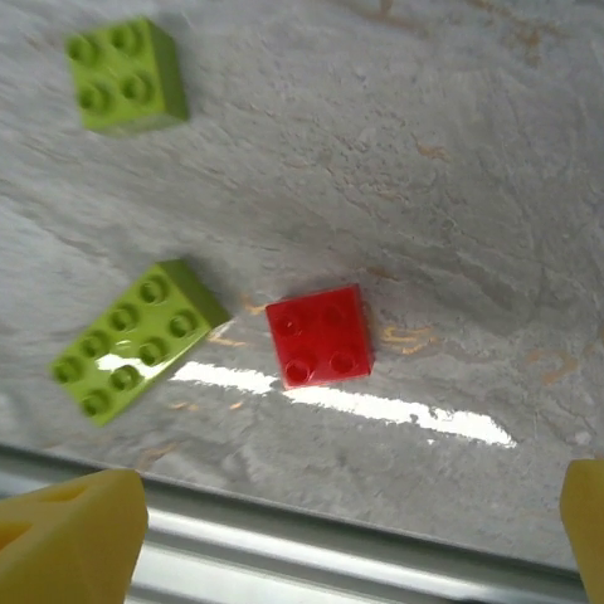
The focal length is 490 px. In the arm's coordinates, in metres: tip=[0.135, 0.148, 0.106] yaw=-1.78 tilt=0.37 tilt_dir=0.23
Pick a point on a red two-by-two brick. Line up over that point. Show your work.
Red two-by-two brick: at (318, 335)
Spot straight below the gripper: (391, 366)
Error right in the image ≈ -0.024 m
Error up in the image ≈ 0.015 m
Image right, in the arm's axes = (cos(yaw), sin(yaw)) = (cos(-1.78), sin(-1.78)) = (-0.208, -0.978)
Image up, in the arm's axes = (-sin(yaw), cos(yaw)) = (0.978, -0.208)
Move = error right × image right + error up × image up = -0.024 × (-0.208, -0.978) + 0.015 × (0.978, -0.208) = (0.020, 0.020) m
Target = tip + move = (0.135, 0.148) + (0.020, 0.020) = (0.155, 0.168) m
Length of the move = √(0.020² + 0.020²) = 0.028 m
Lined up to begin with (within 0.02 m)? 0.028 ≥ 0.02, so no
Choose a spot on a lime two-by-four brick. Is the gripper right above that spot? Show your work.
Lime two-by-four brick: at (132, 337)
Spot straight below the gripper: (391, 366)
Error right in the image ≈ -0.093 m
Error up in the image ≈ 0.014 m
Image right, in the arm's axes = (cos(yaw), sin(yaw)) = (cos(-1.78), sin(-1.78)) = (-0.208, -0.978)
Image up, in the arm's axes = (-sin(yaw), cos(yaw)) = (0.978, -0.208)
Move = error right × image right + error up × image up = -0.093 × (-0.208, -0.978) + 0.014 × (0.978, -0.208) = (0.033, 0.088) m
Target = tip + move = (0.135, 0.148) + (0.033, 0.088) = (0.168, 0.236) m
Length of the move = √(0.033² + 0.088²) = 0.094 m
Lined up (within 0.02 m)? 0.094 ≥ 0.02, so no
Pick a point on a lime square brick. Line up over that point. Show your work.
Lime square brick: at (126, 73)
Spot straight below the gripper: (391, 366)
Error right in the image ≈ -0.087 m
Error up in the image ≈ 0.105 m
Image right, in the arm's axes = (cos(yaw), sin(yaw)) = (cos(-1.78), sin(-1.78)) = (-0.208, -0.978)
Image up, in the arm's axes = (-sin(yaw), cos(yaw)) = (0.978, -0.208)
Move = error right × image right + error up × image up = -0.087 × (-0.208, -0.978) + 0.105 × (0.978, -0.208) = (0.121, 0.063) m
Target = tip + move = (0.135, 0.148) + (0.121, 0.063) = (0.256, 0.211) m
Length of the move = √(0.121² + 0.063²) = 0.136 m
Lined up to begin with (within 0.02 m)? 0.136 ≥ 0.02, so no
